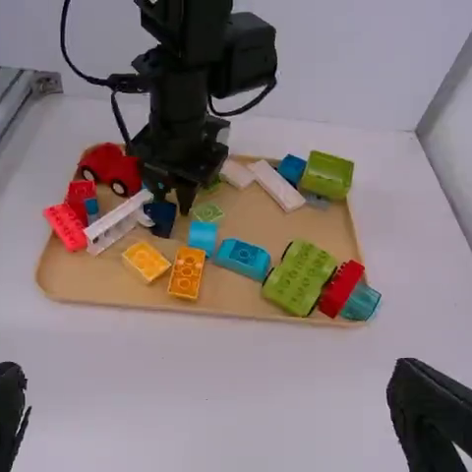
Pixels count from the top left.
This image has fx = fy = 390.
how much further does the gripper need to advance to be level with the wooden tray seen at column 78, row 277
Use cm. 30.1cm
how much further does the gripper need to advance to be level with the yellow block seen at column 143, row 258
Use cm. 31.0cm
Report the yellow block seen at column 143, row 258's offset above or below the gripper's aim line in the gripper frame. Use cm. 13.4cm down
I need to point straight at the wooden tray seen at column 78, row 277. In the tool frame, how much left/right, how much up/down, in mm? 147mm to the left, then 154mm down
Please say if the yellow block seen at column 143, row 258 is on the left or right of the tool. Left
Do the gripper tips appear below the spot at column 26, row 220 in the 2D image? Yes
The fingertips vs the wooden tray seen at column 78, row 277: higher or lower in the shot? Lower
